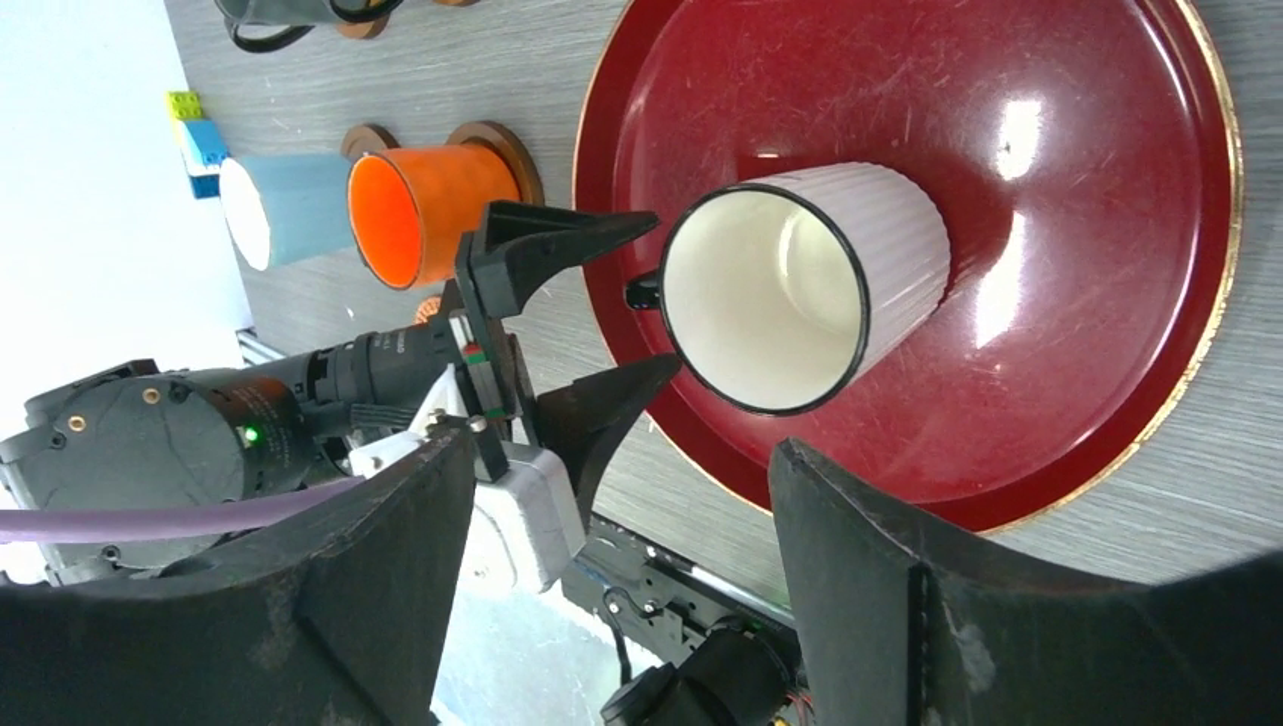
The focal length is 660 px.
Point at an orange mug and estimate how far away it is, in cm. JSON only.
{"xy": [421, 189], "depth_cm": 38.8}
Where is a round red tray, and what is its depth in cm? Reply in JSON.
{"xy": [1044, 106], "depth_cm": 24.2}
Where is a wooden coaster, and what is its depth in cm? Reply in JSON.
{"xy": [478, 132], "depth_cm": 45.3}
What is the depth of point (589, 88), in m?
0.352
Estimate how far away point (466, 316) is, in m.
0.227
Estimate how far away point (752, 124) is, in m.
0.323
